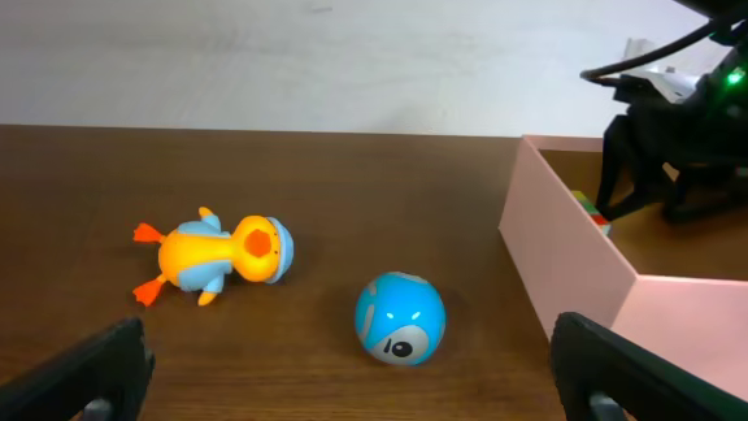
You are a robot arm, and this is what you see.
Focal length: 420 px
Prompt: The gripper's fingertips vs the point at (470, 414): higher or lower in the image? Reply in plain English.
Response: In the image, the gripper's fingertips appear higher than the point at (470, 414).

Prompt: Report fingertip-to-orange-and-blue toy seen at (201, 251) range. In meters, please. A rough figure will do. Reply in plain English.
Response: The orange-and-blue toy seen at (201, 251) sits 0.24 m from the gripper's fingertips.

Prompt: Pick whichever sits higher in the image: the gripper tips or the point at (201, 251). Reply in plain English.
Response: In the image, the point at (201, 251) appears higher than the gripper tips.

